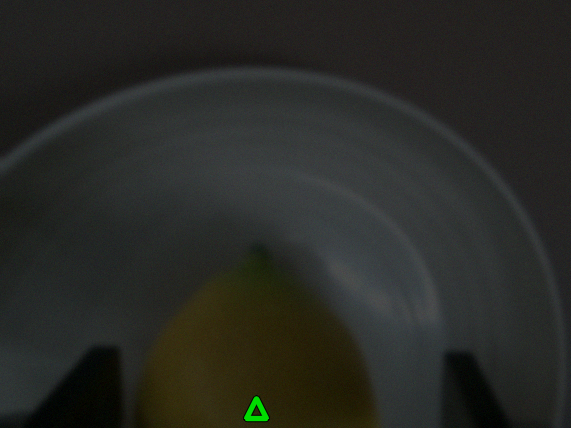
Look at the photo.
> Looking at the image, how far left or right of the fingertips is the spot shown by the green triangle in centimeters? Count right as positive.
-0.4
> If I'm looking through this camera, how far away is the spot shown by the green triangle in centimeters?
13.1
